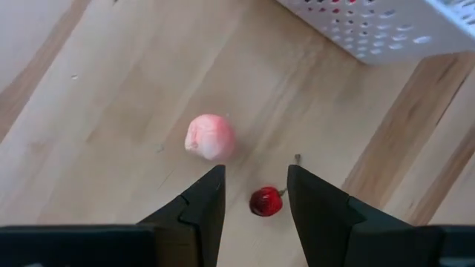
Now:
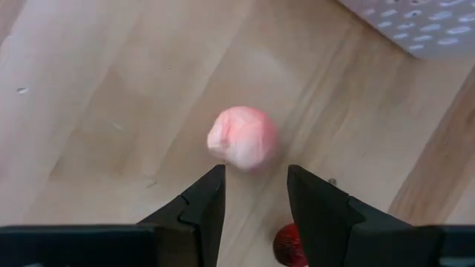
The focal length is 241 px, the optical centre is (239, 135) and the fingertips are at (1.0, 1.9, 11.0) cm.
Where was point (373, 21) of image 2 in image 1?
[329, 35]
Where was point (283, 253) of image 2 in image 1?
[256, 205]
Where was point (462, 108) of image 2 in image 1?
[404, 105]
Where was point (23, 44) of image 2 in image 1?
[81, 42]
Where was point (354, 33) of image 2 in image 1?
[317, 43]
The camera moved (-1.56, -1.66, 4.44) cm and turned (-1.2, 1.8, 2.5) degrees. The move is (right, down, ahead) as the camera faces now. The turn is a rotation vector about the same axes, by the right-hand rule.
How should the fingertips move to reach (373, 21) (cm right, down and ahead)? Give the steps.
In image 1: (329, 35)
Lens distortion: small
Corrected for the turn = (329, 35) rotated by (1.2, -1.8, -2.5) degrees = (317, 26)
Disparity in x = 317 - 373 = -56 px
Pixels from centre = 317 - 239 = 78 px
Depth = (focal length * move right - pixels from centre * move ahead) / disparity = (241 * (-1.56) - 78 * 4.44) / (-56) = (-375.96 - 346.32) / (-56) = -722.28 / (-56) = 12.9 cm
Right of the camera: about 7.3 cm
Down from the camera: about -6.2 cm
From the fingertips = (right, down, depth) - fingertips = (7.3, -6.2, 12.9) - (1.0, 1.9, 11.0) = (6.3, -8.1, 1.9) cm
Would the fingertips close on that exact spot? no
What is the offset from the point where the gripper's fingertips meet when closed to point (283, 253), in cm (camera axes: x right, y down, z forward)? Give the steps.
In image 1: (256, 205)
Lens distortion: small
Corrected for the turn = (256, 205) rotated by (1.2, -1.8, -2.5) degrees = (251, 199)
Disparity in y = 199 - 253 = -54 px
Pixels from centre = 199 - 135 = 64 px
Depth = (focal length * move down - pixels from centre * move ahead) / disparity = (241 * (-1.66) - 64 * 4.44) / (-54) = (-400.06 - 284.16) / (-54) = -684.22 / (-54) = 12.7 cm
Right of the camera = (x - centre x) * depth / focal length = (283 - 239) * 12.7 / 241 = 2.3 cm
Down from the camera = (y - centre y) * depth / focal length = (253 - 135) * 12.7 / 241 = 6.2 cm
From the fingertips = (right, down, depth) - fingertips = (2.3, 6.2, 12.7) - (1.0, 1.9, 11.0) = (1.3, 4.3, 1.7) cm
Would the fingertips close on that exact spot? no
